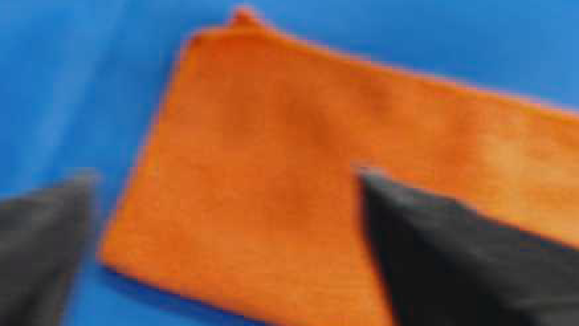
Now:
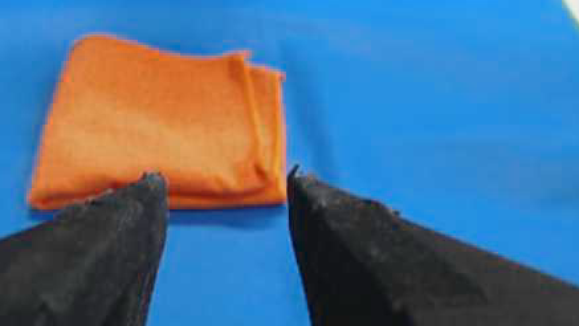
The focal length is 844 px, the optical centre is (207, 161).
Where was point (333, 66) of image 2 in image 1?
out of view
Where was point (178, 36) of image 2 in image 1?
[541, 56]
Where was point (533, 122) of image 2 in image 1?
out of view
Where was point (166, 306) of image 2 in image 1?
out of view
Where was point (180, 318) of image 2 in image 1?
out of view
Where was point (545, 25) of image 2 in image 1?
out of view
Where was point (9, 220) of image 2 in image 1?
out of view
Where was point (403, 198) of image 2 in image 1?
out of view
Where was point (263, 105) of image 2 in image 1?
out of view
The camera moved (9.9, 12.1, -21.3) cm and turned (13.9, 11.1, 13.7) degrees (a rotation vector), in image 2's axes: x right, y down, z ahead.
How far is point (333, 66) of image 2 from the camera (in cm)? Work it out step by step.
Match in image 1: out of view, so can't triangulate
Estimated depth ≈ 62.2 cm
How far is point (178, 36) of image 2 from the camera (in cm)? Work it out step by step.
Match in image 1: (541, 56)
Lens distortion: small
Corrected for the turn = (541, 56) rotated by (-13.9, -11.1, -13.7) degrees = (354, 208)
Parallax in x = 354 − 178 = 176 px
Pixels from centre = 354 − 207 = 147 px
Depth = (focal length × move right − pixels from centre × move ahead) / parallax = (844 × 9.9 − 147 × (-21.3)) / 176 = (8355.6 − (-3131.1)) / 176 = 11486.7 / 176 = 65.3 cm
